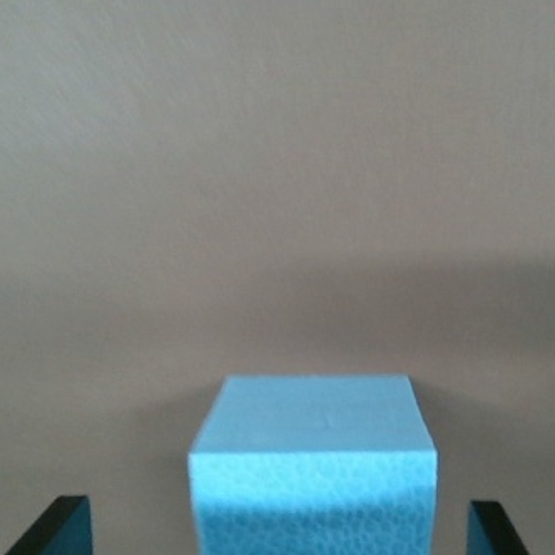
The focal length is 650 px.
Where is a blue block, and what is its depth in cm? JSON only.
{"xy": [311, 468], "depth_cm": 14.9}
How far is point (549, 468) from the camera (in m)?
0.216
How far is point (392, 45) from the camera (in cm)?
19.5
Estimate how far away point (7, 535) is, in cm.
22.1
